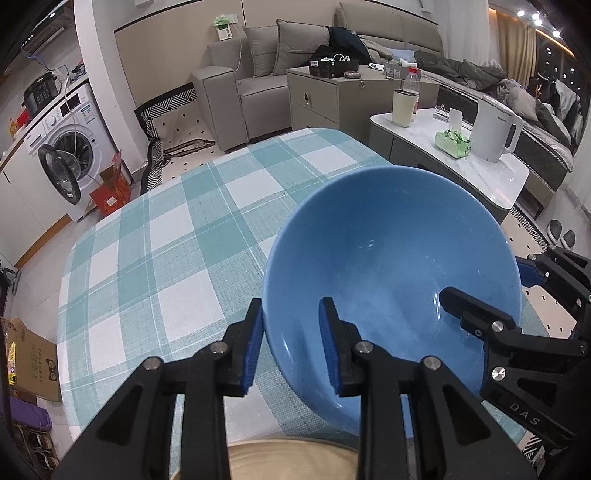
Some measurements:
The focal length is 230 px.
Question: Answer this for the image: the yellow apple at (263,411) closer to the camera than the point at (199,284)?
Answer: can't see any yellow apple

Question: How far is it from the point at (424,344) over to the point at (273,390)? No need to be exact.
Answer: around 14 centimetres

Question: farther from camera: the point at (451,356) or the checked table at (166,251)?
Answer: the checked table at (166,251)

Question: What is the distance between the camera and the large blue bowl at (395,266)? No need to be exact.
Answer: around 18 centimetres

